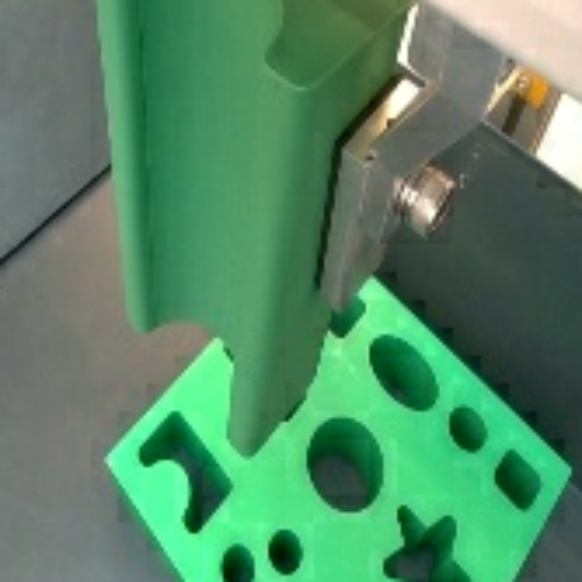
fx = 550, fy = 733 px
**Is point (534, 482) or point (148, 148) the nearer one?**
point (148, 148)

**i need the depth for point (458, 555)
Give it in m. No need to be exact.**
0.36

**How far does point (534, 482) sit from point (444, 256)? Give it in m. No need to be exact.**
0.14

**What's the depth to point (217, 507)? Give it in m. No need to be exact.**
0.40

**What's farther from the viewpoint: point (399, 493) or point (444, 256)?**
point (444, 256)

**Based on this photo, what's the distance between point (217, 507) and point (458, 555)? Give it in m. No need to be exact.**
0.16

